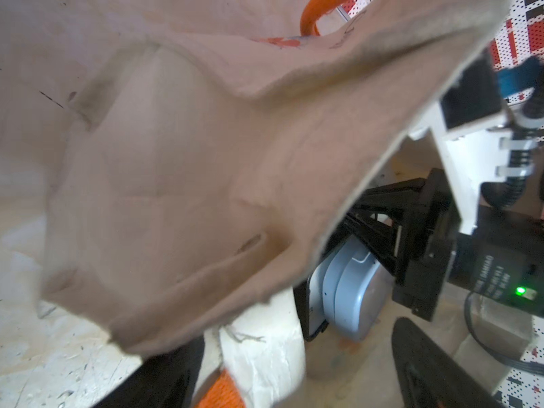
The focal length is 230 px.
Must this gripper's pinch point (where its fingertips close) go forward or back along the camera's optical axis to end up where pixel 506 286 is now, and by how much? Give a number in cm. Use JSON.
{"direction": "forward", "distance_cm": 2.4}

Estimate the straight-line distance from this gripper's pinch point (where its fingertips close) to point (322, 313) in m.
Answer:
0.151

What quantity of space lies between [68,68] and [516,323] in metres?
0.376

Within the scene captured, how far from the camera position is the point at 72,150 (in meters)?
0.186

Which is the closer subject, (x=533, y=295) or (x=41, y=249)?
(x=533, y=295)

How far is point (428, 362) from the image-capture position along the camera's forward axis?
0.218ft

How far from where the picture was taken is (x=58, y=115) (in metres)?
0.186

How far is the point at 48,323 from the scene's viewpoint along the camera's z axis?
0.586 feet

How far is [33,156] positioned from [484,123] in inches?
10.84

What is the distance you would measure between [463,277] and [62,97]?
0.305 m

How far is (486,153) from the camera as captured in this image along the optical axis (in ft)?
0.349

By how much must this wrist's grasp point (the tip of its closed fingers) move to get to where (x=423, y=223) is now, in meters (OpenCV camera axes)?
(0.090, -0.037, 0.047)

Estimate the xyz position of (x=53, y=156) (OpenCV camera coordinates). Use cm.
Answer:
(-15.6, -3.2, 18.4)

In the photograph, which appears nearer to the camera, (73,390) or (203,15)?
(73,390)

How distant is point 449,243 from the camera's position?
125 mm

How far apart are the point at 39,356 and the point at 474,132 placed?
295mm

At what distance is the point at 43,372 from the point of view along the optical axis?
6.95 inches

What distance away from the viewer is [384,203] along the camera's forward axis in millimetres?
178

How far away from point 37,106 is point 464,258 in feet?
0.998

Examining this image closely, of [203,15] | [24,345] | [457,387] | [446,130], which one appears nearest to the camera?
[457,387]

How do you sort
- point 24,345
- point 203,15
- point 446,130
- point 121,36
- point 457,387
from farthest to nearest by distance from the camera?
point 203,15 > point 121,36 > point 24,345 > point 446,130 > point 457,387

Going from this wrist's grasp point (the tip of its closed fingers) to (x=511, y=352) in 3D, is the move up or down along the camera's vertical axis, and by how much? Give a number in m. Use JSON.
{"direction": "down", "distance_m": 0.051}

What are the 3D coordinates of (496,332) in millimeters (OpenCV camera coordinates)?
(169, 91, 155)

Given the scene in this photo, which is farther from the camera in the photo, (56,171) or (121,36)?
(121,36)

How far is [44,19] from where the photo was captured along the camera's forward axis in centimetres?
18.5

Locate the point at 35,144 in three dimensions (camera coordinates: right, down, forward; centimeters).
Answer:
(-16.4, -3.9, 17.9)

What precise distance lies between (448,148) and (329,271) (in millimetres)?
143
